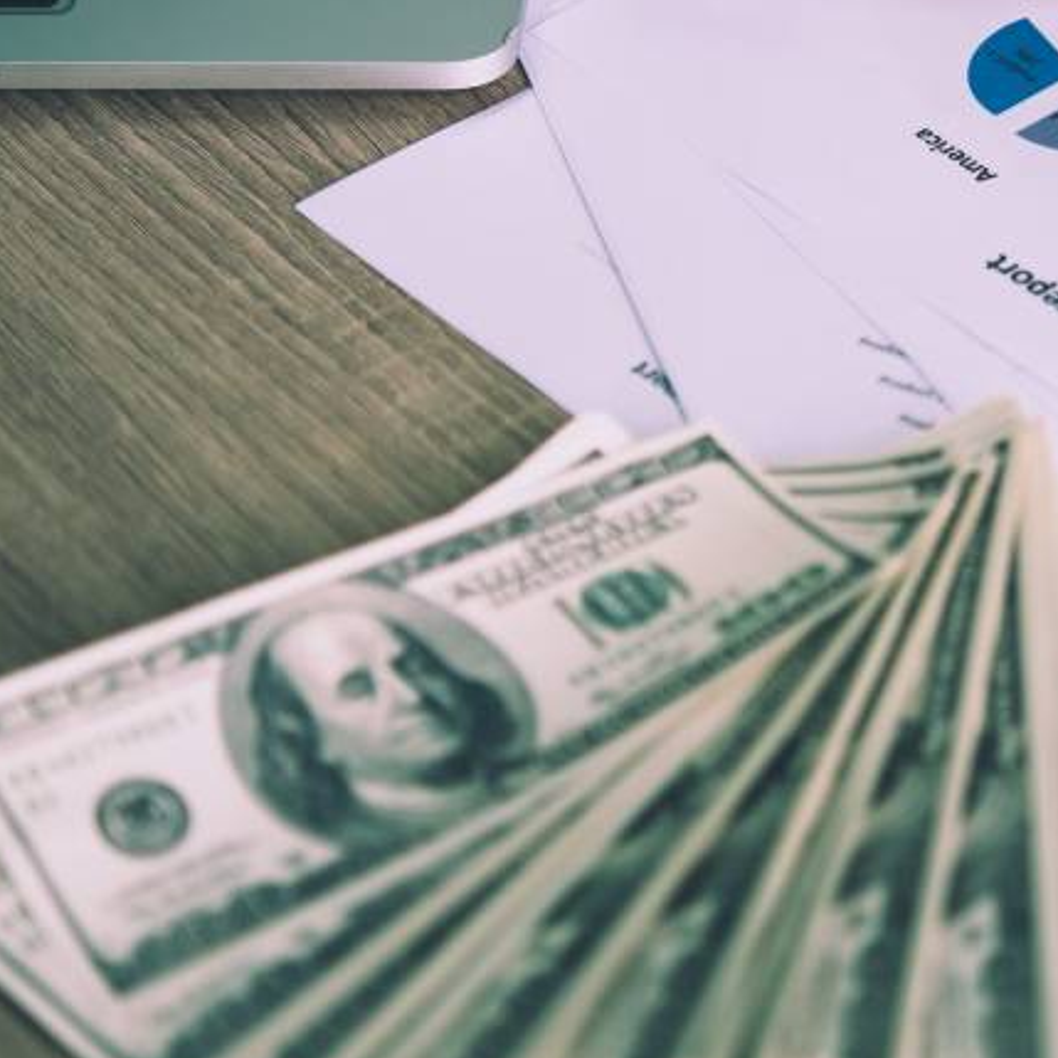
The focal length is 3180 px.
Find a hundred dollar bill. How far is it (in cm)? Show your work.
Location: (371, 704)
Endpoints: (6, 861), (807, 521)
Apparent size = sqrt((807 - 6)^2 + (861 - 521)^2) = 870 px
Physical size ≈ 14.8 cm
Distance from the camera = focal length * physical size / apparent size = 3180 * 14.8 / 870 = 54.1 cm
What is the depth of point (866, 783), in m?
0.524
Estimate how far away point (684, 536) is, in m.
0.562
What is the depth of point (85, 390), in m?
0.605
